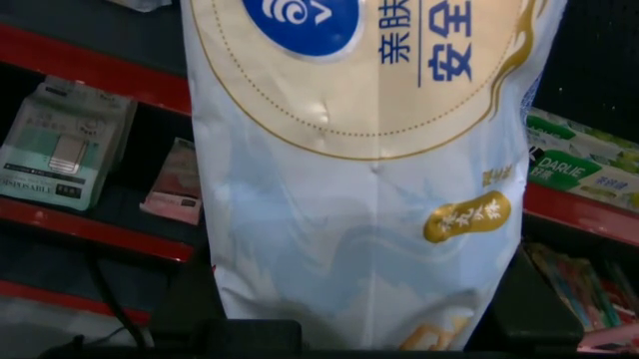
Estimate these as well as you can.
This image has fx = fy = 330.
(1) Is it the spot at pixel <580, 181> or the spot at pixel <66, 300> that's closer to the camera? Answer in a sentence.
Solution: The nearer one is the spot at pixel <580, 181>.
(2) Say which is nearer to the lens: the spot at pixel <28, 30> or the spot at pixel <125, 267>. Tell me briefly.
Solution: Going with the spot at pixel <28, 30>.
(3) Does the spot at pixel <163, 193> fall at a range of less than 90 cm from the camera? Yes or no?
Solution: Yes
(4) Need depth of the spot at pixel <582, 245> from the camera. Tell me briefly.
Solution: 94.6 cm, roughly.
